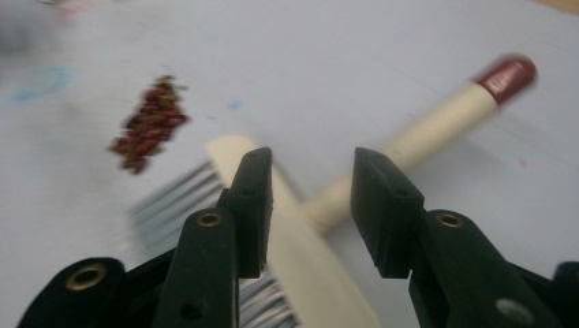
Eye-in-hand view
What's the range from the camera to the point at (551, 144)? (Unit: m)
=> Around 0.195m.
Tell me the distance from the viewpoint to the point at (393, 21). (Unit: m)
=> About 0.280m.
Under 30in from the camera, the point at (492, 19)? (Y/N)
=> Y
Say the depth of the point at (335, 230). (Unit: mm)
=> It's about 181mm away.
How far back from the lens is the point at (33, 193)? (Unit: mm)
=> The depth is 221mm.
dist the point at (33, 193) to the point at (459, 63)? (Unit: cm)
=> About 34.9cm, straight-line.
